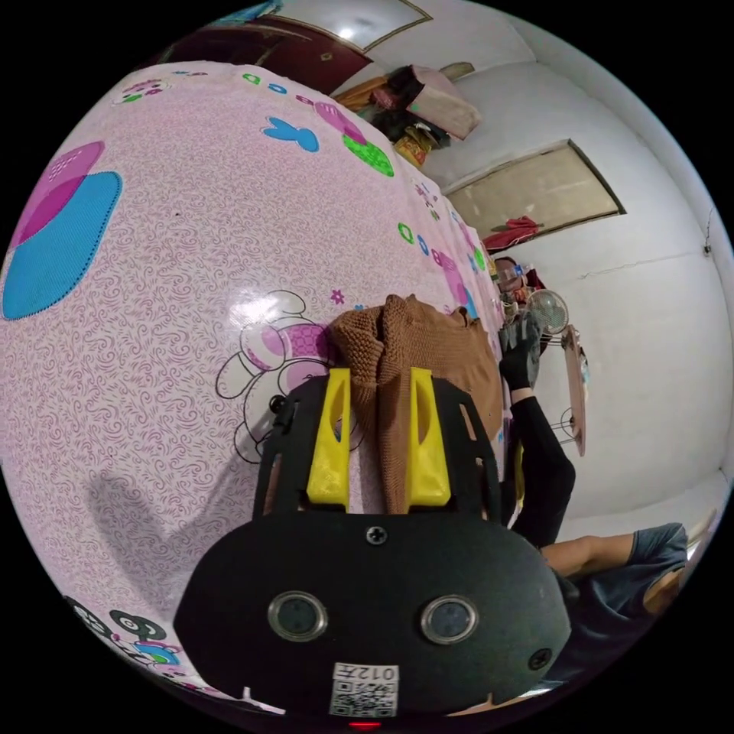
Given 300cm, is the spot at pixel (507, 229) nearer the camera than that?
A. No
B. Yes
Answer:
B
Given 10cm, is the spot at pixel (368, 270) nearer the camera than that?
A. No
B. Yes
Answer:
A
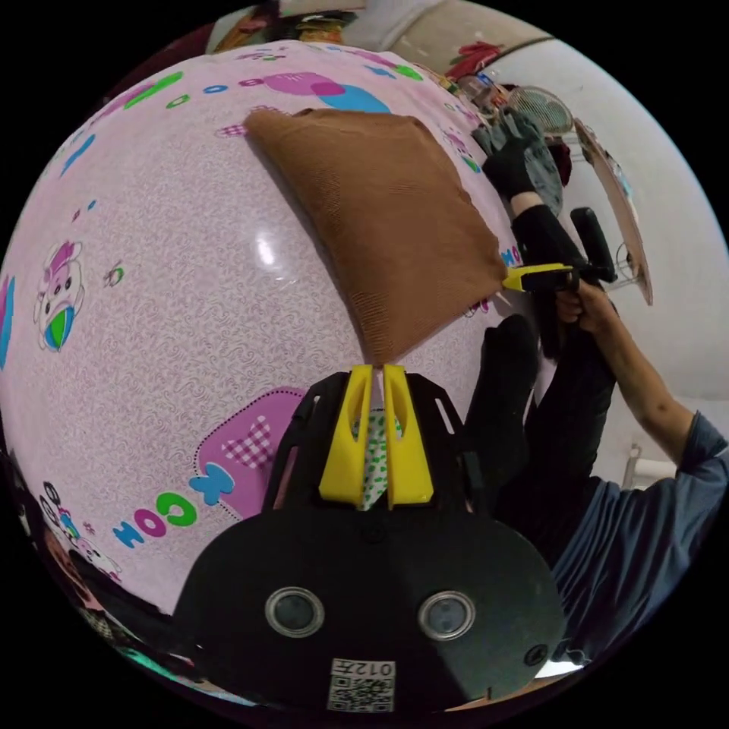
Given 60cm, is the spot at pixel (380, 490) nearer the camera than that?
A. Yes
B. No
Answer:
A
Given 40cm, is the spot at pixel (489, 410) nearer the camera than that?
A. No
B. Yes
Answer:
B
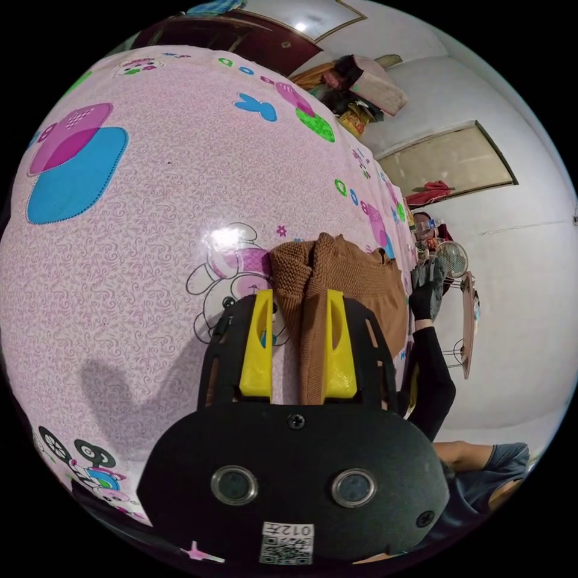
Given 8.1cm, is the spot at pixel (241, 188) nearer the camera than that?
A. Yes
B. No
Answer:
B
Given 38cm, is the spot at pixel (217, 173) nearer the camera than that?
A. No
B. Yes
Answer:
B
